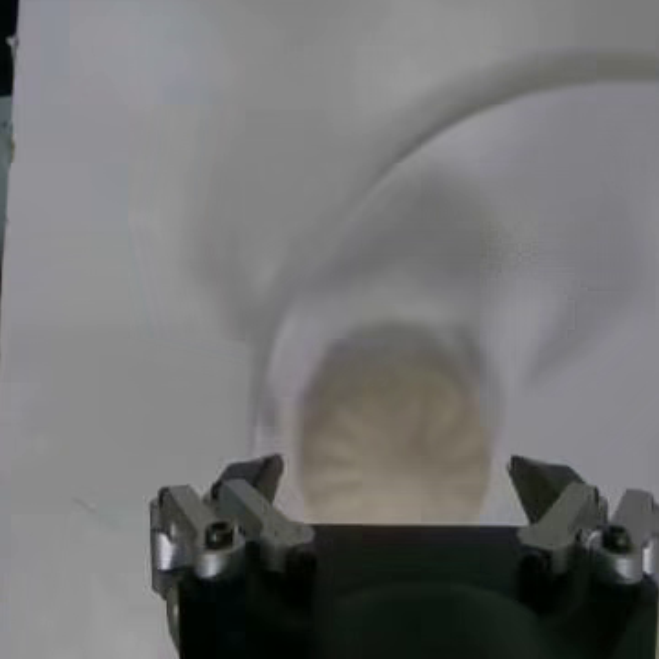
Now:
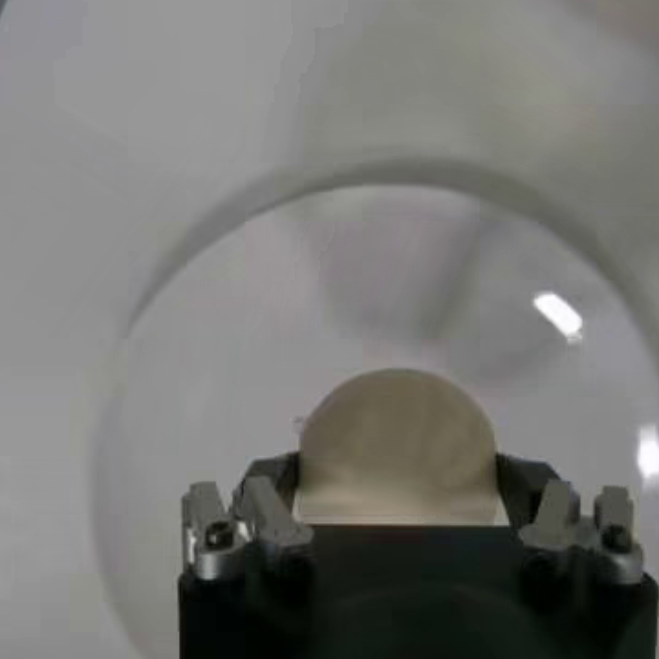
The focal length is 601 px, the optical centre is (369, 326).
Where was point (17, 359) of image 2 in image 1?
[168, 476]
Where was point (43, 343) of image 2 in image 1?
[189, 445]
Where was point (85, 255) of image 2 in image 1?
[197, 325]
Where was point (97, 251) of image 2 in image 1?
[209, 314]
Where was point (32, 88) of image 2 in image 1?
[70, 164]
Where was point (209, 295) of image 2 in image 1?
[355, 309]
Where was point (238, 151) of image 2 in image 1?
[320, 132]
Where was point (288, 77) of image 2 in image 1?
[341, 25]
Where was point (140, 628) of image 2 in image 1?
out of view
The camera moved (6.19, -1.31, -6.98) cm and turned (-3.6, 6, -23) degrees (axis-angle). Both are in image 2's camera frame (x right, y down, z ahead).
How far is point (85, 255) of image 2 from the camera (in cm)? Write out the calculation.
In image 1: (197, 325)
Lens distortion: small
With the camera's turn undone = (197, 325) rotated by (3.6, -6, 23) degrees = (150, 205)
Shift in x = 150 − 85 = 65 px
Pixels from centre = 150 − 369 = -219 px
Depth = (focal length × move right − pixels from centre × move ahead) / shift = (601 × 6.19 − (-219) × (-6.98)) / 65 = (3720.19 − 1528.62) / 65 = 2191.57 / 65 = 33.7 cm
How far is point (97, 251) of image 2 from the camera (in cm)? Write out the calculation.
In image 1: (209, 314)
Lens distortion: small
With the camera's turn undone = (209, 314) rotated by (3.6, -6, 23) degrees = (166, 199)
Shift in x = 166 − 97 = 69 px
Pixels from centre = 166 − 369 = -203 px
Depth = (focal length × move right − pixels from centre × move ahead) / shift = (601 × 6.19 − (-203) × (-6.98)) / 69 = (3720.19 − 1416.94) / 69 = 2303.25 / 69 = 33.4 cm
